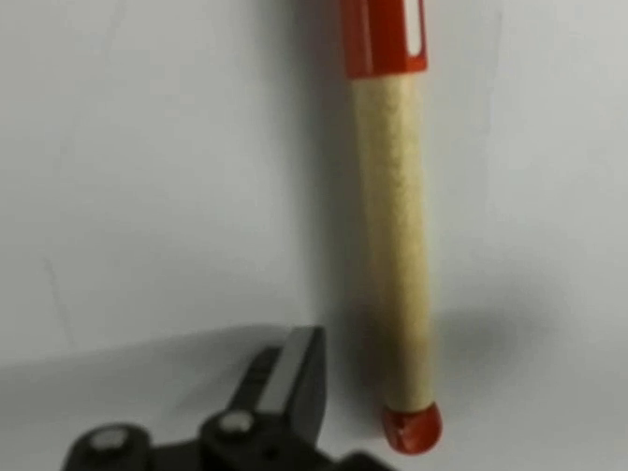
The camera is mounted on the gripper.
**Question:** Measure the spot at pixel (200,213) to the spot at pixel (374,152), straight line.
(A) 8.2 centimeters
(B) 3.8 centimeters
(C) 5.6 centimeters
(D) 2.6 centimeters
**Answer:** B

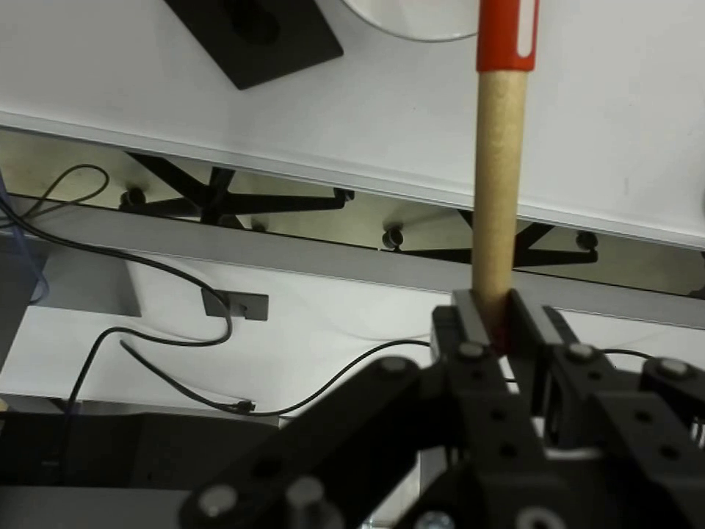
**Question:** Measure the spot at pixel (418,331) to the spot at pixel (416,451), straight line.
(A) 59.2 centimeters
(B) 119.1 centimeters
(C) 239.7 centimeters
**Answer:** A

